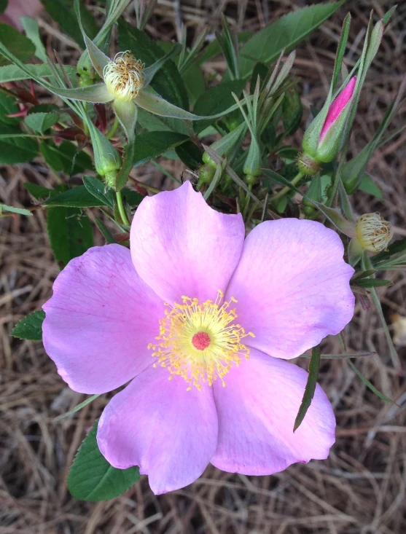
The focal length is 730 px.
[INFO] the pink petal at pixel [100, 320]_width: 2.9 cm
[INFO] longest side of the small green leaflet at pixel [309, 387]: 1.6 cm
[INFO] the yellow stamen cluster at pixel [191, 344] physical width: 2.0 cm
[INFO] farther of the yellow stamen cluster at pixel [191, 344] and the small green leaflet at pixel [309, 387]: the yellow stamen cluster
